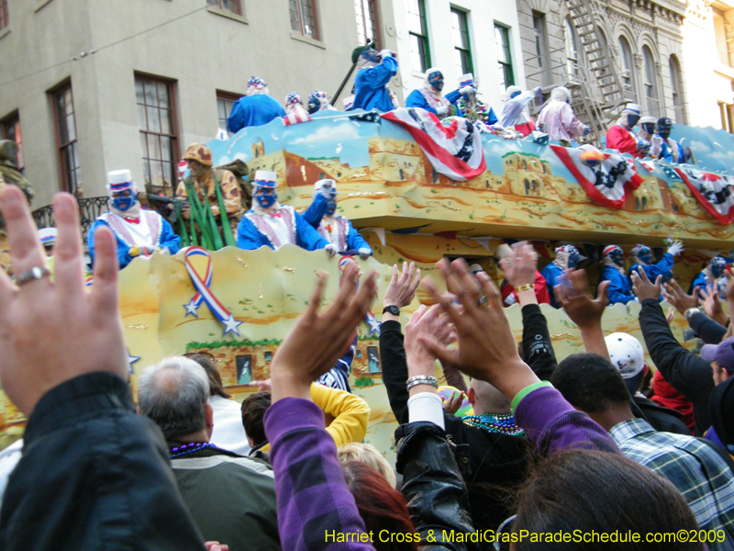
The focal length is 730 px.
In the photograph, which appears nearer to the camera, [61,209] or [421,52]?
[61,209]

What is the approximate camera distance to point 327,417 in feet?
12.3

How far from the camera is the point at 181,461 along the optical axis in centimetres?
238

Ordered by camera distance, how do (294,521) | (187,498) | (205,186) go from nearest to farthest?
(294,521), (187,498), (205,186)

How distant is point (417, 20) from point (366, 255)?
1197 centimetres

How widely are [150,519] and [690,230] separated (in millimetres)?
18335

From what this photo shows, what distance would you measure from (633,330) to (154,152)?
911cm

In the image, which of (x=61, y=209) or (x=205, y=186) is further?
(x=205, y=186)

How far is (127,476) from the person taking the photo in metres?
1.00

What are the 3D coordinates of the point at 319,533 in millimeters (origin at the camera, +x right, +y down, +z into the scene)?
(-95, 516, 1470)

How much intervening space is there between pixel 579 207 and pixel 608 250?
76.3 inches

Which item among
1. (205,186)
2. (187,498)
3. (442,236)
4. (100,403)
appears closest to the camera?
(100,403)

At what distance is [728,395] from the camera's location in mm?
2678

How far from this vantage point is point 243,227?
28.7 ft

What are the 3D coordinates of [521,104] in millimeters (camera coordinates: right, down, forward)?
(3177, -3516, 15070)

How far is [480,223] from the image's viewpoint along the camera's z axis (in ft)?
42.1

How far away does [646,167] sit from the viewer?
652 inches

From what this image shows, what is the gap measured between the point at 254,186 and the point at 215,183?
69 centimetres

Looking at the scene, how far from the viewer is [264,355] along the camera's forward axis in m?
6.87

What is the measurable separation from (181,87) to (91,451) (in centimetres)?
1377

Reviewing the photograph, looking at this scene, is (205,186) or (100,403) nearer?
(100,403)

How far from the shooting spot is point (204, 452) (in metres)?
2.43

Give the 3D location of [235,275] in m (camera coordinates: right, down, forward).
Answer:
(-1.23, 0.00, 6.88)
